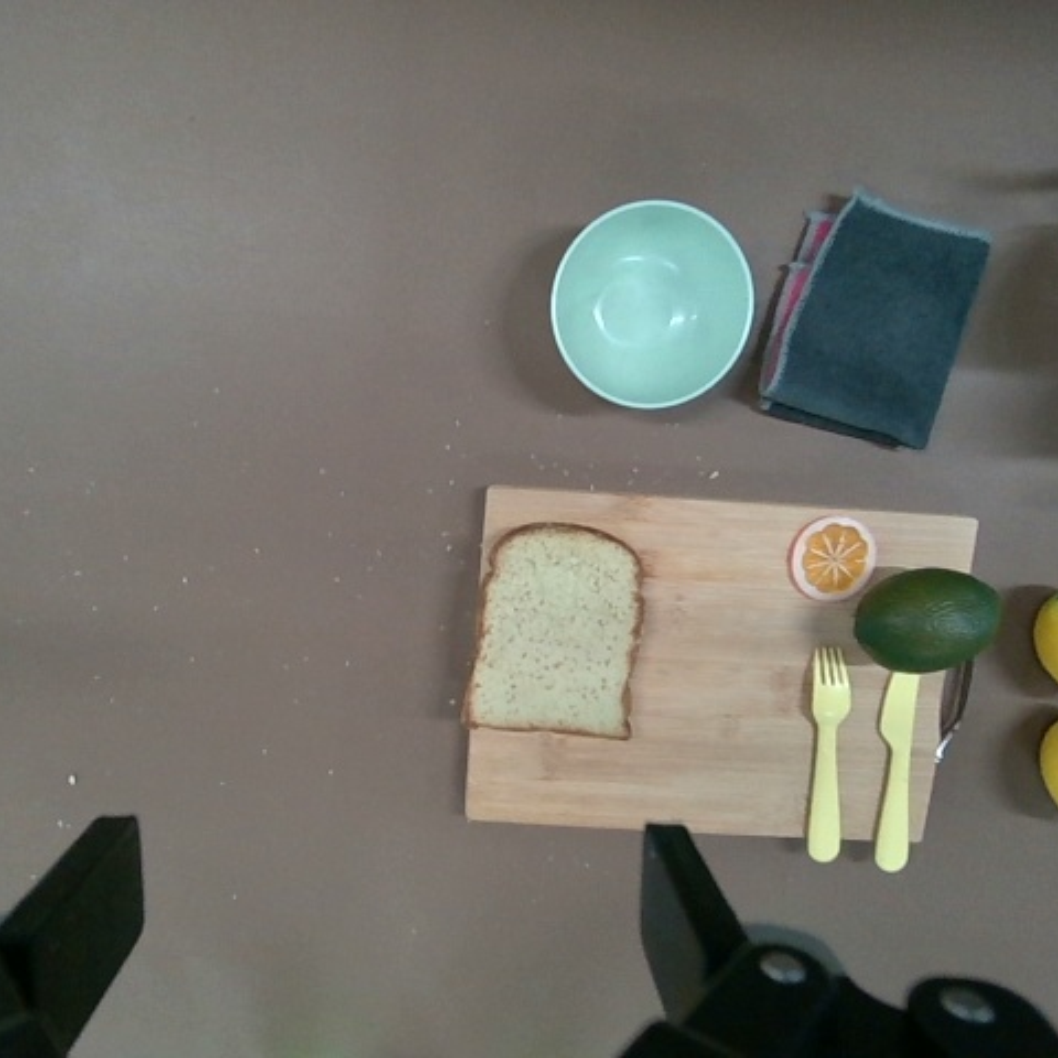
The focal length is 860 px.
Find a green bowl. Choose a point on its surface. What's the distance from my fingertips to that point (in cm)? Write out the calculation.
Where the fingertips would meet: pixel (399, 843), depth ≈ 16.4 cm
Green bowl: pixel (653, 287), depth ≈ 53.3 cm
Forward = object depth - fingertip depth = 53.3 - 16.4 = 36.9 cm
Right of the fingertips ≈ 13.5 cm
Down from the fingertips ≈ -21.3 cm
Straight-line distance = sqrt(forward^2 + right^2 + down^2) = sqrt(36.9^2 + 13.5^2 + (-21.3)^2) = 44.7 cm
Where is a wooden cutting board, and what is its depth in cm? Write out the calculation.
Location: (717, 754)
Edges: (710, 832), (730, 504)
Apparent size = sqrt((730 - 710)^2 + (832 - 504)^2) = 329 px
Physical size ≈ 23.5 cm
Depth = focal length * physical size / apparent size = 860 * 23.5 / 329 = 61.4 cm
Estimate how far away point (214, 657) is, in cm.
59.7
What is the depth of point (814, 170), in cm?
53.5
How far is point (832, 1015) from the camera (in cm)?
9.7
